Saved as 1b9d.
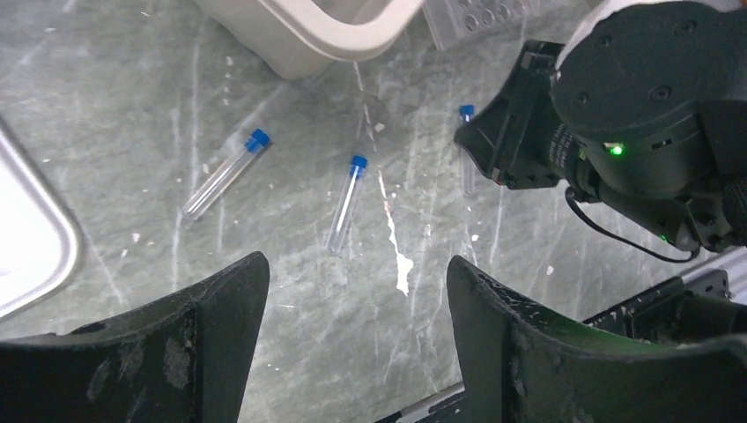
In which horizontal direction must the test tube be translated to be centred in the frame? Right
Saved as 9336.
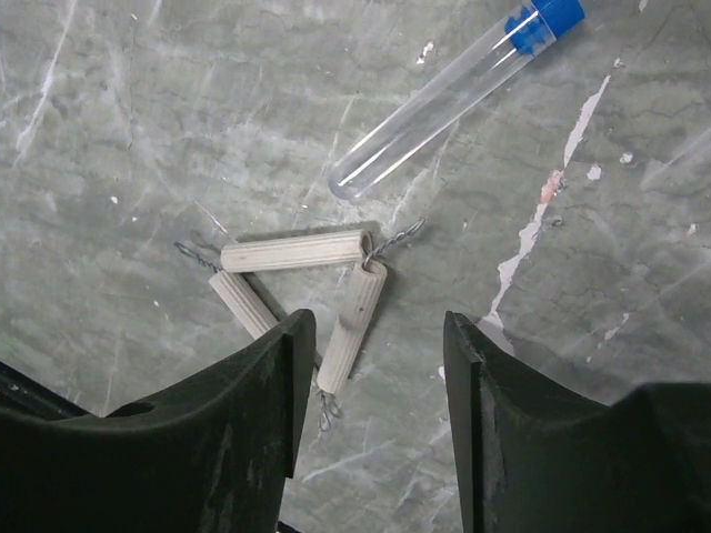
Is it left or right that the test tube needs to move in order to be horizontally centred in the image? Left
